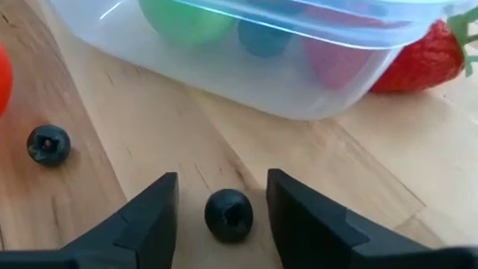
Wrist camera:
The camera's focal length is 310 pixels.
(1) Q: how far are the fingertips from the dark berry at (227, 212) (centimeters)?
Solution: 1.3cm
